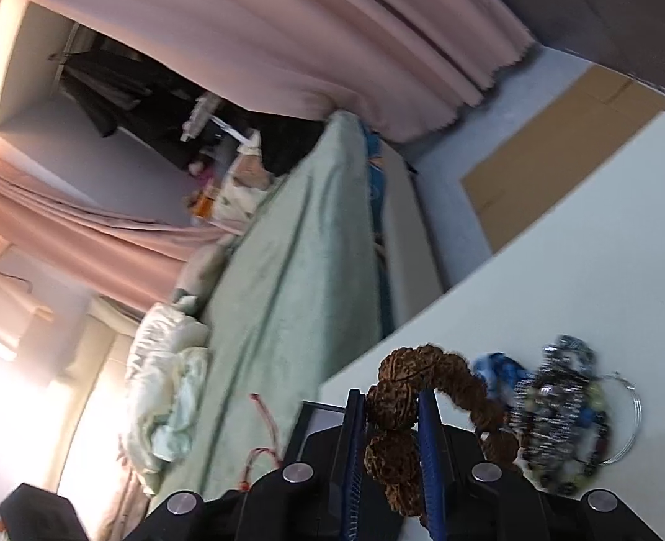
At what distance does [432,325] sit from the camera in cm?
32.8

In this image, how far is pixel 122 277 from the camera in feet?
7.260

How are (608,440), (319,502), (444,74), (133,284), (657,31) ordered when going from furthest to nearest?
(133,284) → (444,74) → (657,31) → (608,440) → (319,502)

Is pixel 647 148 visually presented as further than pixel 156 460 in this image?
No

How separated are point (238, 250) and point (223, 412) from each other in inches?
44.61

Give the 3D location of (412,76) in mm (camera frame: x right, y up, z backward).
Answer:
(304, 810, -1418)

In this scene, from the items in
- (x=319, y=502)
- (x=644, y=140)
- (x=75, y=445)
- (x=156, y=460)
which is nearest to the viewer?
(x=319, y=502)

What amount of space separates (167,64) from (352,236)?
48.84 inches

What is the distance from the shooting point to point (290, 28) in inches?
52.77

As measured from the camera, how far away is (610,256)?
0.658ft

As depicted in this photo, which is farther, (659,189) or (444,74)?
(444,74)

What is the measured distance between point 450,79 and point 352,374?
1.399 meters

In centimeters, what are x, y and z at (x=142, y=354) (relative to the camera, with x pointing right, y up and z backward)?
(-78.1, -32.0, -139.2)

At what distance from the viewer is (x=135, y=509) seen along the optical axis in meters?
1.097

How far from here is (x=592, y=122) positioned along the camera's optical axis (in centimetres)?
85.0

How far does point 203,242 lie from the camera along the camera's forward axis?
6.605 feet

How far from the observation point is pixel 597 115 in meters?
0.844

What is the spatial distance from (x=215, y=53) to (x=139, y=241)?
3.776 ft

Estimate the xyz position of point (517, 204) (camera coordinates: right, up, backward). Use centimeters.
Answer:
(51.6, 19.6, -98.5)

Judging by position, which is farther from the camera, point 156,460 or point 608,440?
point 156,460

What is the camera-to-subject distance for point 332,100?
1.491 meters

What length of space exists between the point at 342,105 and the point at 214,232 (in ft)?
3.135

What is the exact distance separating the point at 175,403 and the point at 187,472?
29.0 centimetres
